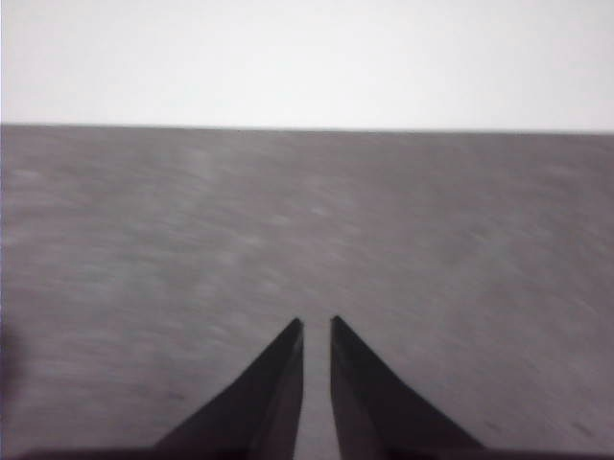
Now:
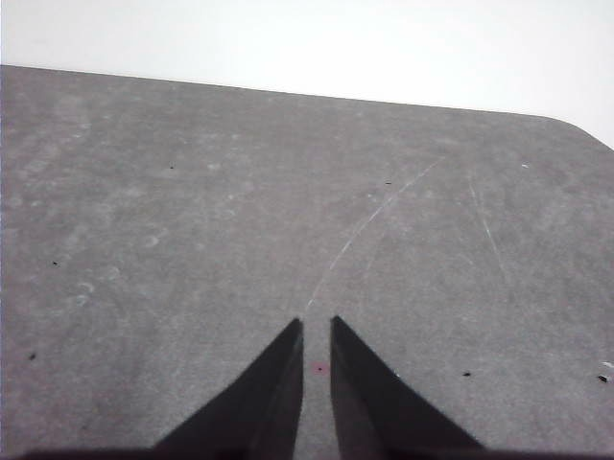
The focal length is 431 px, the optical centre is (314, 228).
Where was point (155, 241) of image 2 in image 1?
[281, 291]
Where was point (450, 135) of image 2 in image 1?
[571, 168]
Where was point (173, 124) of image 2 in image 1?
[289, 173]
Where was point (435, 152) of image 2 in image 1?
[554, 189]
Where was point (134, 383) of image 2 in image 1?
hidden
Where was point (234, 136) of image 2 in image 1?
[344, 182]
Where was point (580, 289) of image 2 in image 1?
out of view
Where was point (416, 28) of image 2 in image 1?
[528, 60]
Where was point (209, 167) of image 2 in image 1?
[323, 215]
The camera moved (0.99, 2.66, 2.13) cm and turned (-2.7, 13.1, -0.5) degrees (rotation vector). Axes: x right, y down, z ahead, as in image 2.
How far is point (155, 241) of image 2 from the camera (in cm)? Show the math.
Match in image 1: (281, 291)
Lens distortion: small
Without the rotation = (281, 291) rotated by (2.7, -13.1, 0.5) degrees = (178, 272)
Shift in y = 272 - 241 = 31 px
Pixels from centre = 272 - 228 = 44 px
Depth = (focal length * move down - pixels from centre * move ahead) / shift = (431 * 2.66 - 44 * 2.13) / 31 = (1146.46 - 93.72) / 31 = 1052.74 / 31 = 34.0 cm
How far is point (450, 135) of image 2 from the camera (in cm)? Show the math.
Match in image 1: (571, 168)
Lens distortion: small
Without the rotation = (571, 168) rotated by (2.7, -13.1, 0.5) degrees = (453, 156)
Shift in y = 156 - 135 = 21 px
Pixels from centre = 156 - 228 = -72 px
Depth = (focal length * move down - pixels from centre * move ahead) / shift = (431 * 2.66 - (-72) * 2.13) / 21 = (1146.46 - (-153.36)) / 21 = 1299.82 / 21 = 61.9 cm
